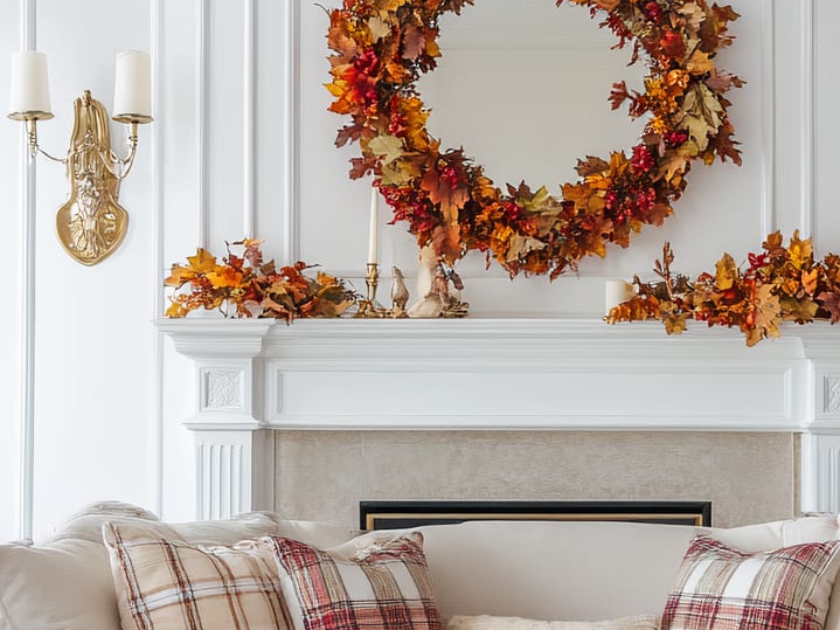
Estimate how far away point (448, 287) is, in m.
3.88
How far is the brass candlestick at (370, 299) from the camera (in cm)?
387.9
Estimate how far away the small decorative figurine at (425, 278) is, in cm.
387.3
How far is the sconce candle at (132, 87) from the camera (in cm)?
388.5
